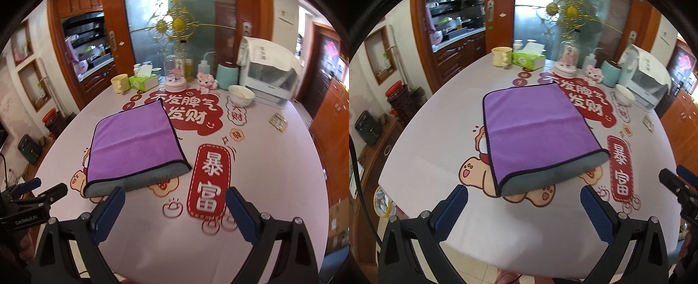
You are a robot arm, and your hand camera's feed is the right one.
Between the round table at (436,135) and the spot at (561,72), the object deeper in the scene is the spot at (561,72).
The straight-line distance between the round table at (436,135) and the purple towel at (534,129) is 27.1 cm.
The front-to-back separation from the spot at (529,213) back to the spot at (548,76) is 27.5 cm.
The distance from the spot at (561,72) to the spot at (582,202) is 56.1 cm.
